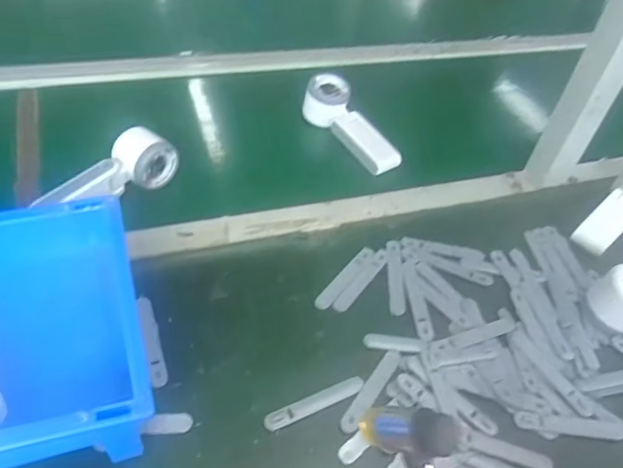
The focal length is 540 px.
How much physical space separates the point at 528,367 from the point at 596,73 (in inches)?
13.42

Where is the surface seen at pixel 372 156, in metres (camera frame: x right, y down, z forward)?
(0.080, -0.101, 0.702)

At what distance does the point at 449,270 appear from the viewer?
58.9 centimetres

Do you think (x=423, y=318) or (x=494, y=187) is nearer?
(x=423, y=318)

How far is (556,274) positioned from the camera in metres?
0.601

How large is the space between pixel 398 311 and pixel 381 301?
2.0cm

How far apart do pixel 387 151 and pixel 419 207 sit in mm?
97

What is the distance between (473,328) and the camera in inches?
21.17

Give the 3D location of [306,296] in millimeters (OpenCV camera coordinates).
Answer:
(-5, 64, 545)

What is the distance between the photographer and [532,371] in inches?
19.98

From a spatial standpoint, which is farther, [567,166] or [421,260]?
[567,166]

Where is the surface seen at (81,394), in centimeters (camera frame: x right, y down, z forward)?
(-18.2, 12.7, 42.5)

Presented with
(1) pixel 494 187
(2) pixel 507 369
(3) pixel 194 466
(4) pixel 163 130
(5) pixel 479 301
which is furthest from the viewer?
(4) pixel 163 130

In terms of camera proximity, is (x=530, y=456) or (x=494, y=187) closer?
(x=530, y=456)

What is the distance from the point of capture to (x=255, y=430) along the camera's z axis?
44.6cm

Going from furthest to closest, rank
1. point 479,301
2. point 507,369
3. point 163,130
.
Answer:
point 163,130 > point 479,301 > point 507,369

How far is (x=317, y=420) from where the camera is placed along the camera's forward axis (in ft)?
1.495

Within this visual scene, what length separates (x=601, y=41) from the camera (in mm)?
589

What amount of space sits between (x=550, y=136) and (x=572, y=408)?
35.4 centimetres

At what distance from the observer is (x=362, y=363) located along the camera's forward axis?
0.500m

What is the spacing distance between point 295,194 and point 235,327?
0.388 metres

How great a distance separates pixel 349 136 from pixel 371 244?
18.7 cm

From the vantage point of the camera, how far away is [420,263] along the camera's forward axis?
0.588m
